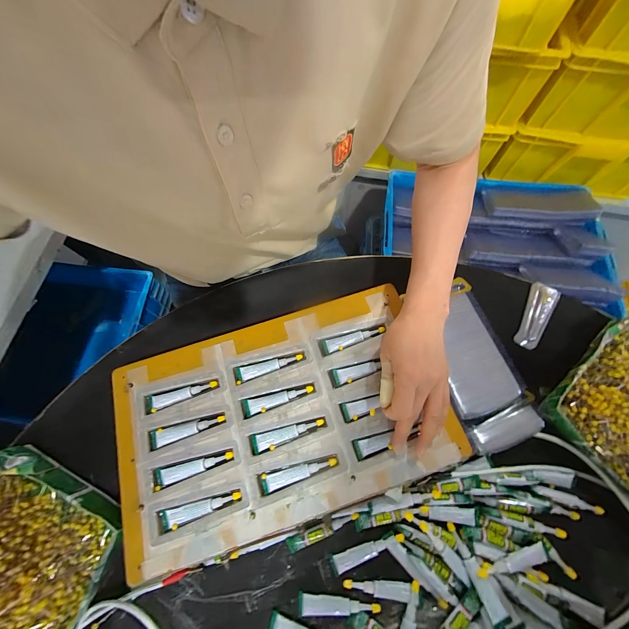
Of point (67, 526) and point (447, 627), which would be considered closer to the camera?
point (447, 627)

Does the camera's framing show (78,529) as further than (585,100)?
No

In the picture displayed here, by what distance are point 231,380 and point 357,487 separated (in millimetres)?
188

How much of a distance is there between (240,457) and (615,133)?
0.975 m

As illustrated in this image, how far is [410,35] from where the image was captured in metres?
0.179

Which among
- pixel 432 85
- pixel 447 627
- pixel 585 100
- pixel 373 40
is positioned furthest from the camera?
pixel 585 100

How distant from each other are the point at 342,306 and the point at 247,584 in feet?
1.105

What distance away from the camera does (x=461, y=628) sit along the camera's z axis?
0.894 feet

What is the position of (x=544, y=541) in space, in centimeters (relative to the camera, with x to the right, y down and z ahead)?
(25.5, 25.2, 29.7)

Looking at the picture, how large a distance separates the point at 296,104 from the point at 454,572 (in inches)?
18.14

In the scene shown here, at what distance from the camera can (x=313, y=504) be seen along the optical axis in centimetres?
28.8

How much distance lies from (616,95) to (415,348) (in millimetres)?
720

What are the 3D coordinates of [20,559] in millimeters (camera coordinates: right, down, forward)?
(-319, 265, 290)

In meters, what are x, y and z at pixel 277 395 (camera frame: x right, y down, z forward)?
(-0.045, 0.098, 0.327)

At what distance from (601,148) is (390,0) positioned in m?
0.796

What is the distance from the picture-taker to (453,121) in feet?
0.836

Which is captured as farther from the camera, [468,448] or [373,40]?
[468,448]

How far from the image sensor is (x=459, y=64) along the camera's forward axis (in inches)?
8.18

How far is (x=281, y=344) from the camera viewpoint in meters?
0.348

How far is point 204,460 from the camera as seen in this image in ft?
1.005

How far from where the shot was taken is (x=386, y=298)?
0.367m

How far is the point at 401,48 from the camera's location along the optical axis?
0.184 metres

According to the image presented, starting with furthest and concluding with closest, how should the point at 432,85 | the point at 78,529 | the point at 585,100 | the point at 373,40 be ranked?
the point at 585,100 → the point at 78,529 → the point at 432,85 → the point at 373,40
